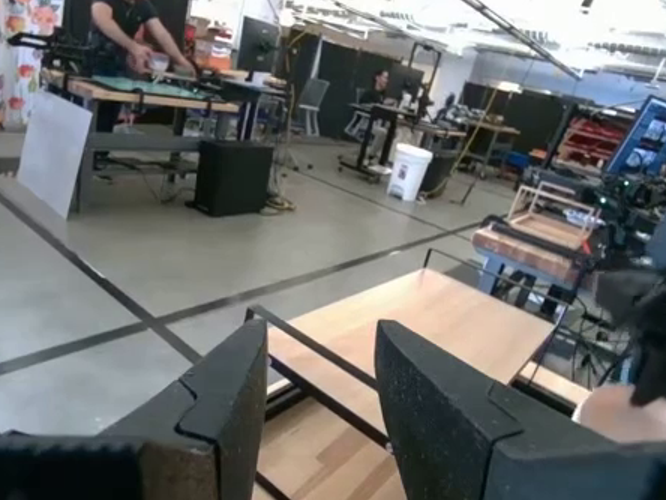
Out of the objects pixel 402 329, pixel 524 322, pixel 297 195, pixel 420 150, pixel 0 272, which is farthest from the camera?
pixel 420 150

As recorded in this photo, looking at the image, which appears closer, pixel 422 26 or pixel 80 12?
pixel 80 12

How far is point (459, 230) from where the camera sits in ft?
16.322

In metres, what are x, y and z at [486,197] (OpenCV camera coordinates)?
(1.821, -0.626, 6.033)

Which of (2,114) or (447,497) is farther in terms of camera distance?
(2,114)

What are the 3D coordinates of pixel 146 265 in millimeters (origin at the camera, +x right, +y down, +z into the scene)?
(-1109, 89, 2784)

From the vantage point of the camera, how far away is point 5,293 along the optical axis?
2.135 meters

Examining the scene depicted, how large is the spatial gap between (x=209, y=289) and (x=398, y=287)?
7.302ft

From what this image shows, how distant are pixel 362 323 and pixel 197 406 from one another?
1.568ft

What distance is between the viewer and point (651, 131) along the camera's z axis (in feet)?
9.467

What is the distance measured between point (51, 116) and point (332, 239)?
2295 millimetres

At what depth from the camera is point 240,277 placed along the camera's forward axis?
9.818ft

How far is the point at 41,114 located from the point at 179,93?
98.2 centimetres

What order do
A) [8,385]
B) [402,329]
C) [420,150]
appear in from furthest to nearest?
[420,150]
[8,385]
[402,329]

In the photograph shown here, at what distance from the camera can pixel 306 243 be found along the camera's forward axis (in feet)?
12.570

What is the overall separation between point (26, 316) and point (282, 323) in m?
2.044

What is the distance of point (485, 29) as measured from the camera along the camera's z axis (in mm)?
5315

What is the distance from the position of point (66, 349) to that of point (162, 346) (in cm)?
39.7

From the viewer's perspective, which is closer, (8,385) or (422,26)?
(8,385)

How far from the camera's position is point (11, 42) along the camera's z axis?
3.349 meters

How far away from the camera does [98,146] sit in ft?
10.287

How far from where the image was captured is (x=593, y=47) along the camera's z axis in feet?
16.614

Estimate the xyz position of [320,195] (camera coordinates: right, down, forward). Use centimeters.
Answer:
(-14.8, -57.4, 521.8)
